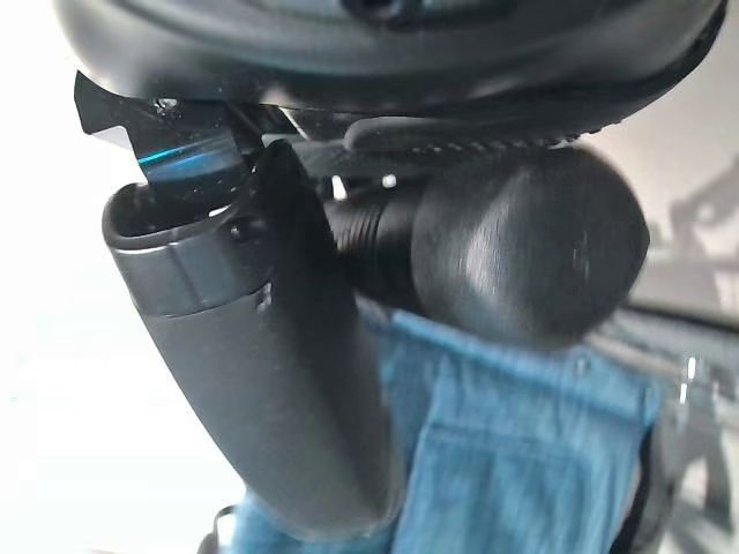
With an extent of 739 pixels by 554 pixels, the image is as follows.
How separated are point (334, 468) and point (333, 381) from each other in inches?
0.82

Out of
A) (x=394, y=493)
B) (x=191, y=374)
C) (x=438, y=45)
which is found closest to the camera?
(x=438, y=45)

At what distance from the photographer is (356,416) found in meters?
0.07

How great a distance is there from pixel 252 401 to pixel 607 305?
0.06 m

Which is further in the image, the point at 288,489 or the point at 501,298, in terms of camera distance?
the point at 288,489

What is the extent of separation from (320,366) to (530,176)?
47 mm

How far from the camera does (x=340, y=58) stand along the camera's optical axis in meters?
0.04

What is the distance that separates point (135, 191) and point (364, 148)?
4.0 cm

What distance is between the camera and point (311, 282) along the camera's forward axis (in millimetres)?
61

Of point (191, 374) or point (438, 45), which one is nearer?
point (438, 45)

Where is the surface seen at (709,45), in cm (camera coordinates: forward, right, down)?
(5.4, 5.5, -3.9)

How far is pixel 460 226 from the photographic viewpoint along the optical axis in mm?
54

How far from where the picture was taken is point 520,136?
0.191ft

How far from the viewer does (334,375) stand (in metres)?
0.07

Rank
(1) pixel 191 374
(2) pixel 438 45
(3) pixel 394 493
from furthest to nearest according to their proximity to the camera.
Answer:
1. (3) pixel 394 493
2. (1) pixel 191 374
3. (2) pixel 438 45

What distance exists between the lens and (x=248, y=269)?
0.177 ft

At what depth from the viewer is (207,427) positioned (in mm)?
67

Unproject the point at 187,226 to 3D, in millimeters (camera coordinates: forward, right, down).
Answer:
(52, -27, -9)

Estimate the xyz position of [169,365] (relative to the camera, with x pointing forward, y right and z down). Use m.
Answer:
(0.061, -0.035, 0.014)

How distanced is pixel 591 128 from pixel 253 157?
0.06m

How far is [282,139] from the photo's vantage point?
6.2 centimetres
